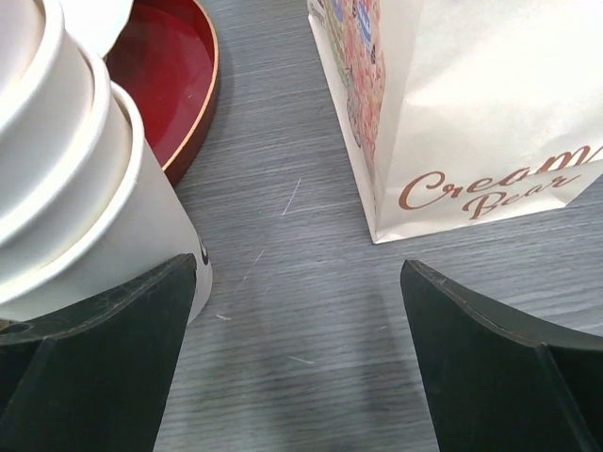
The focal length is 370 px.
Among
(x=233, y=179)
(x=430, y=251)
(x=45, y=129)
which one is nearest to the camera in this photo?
(x=45, y=129)

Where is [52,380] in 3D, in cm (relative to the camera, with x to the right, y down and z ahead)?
(-4.5, 2.8, 6.6)

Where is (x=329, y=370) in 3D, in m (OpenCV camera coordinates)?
(0.013, 0.070, 0.177)

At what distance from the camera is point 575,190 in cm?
18.6

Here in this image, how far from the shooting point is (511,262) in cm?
19.2

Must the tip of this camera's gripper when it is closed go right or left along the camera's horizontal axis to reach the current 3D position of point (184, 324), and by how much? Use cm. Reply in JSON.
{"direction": "left", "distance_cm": 4.2}

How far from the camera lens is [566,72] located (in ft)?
0.38

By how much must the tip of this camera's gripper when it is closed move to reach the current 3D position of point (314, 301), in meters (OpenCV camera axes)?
(0.009, 0.022, 0.044)

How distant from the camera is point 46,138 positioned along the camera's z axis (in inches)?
3.05

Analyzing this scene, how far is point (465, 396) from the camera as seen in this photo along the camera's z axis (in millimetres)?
92

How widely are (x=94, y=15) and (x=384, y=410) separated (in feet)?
1.07

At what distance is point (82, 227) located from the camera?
0.10 metres

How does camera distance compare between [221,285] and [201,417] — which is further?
[221,285]

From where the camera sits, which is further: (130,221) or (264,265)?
(264,265)

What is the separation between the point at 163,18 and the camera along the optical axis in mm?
321

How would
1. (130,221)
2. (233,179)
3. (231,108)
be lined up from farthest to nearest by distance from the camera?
1. (231,108)
2. (233,179)
3. (130,221)

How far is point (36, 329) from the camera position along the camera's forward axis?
75mm

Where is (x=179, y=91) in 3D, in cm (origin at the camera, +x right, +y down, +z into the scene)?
(-9.3, -10.0, 27.5)

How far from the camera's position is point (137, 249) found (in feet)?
0.39

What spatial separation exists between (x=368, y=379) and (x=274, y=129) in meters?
0.17

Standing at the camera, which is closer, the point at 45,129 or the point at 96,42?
the point at 45,129

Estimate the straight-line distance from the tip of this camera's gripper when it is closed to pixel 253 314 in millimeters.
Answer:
58

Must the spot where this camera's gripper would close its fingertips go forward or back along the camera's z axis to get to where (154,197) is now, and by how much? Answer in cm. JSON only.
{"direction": "back", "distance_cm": 2.7}

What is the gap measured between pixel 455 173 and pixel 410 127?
0.04 metres

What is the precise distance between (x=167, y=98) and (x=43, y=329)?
234mm

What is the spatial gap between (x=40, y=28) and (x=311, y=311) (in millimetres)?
156
